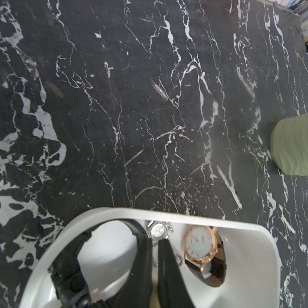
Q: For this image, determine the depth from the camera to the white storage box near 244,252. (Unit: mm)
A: Close to 214 mm.
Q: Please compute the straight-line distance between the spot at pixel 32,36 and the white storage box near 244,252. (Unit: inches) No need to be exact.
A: 12 in
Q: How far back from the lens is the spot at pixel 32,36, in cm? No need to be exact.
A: I'd say 15 cm.
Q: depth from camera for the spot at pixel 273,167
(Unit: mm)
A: I'd estimate 312 mm.
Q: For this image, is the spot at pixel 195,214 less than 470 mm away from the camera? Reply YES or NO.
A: YES
